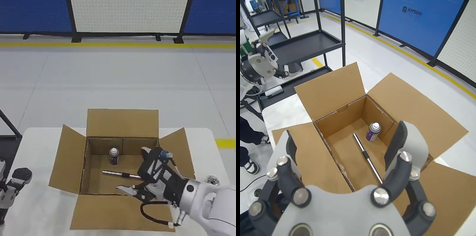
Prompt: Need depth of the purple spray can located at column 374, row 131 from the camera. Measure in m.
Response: About 0.414 metres.

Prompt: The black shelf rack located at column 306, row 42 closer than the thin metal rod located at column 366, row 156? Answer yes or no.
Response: No

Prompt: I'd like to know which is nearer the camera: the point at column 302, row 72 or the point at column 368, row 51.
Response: Pretty sure it's the point at column 302, row 72.

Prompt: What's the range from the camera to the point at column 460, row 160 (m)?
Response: It's about 1.120 metres away.

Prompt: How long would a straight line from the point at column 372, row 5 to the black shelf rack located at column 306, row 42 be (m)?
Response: approx 2.309 metres

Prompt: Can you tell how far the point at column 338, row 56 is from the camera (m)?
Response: It's about 1.922 metres away.

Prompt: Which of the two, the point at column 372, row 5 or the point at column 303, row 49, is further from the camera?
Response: The point at column 372, row 5, by depth.

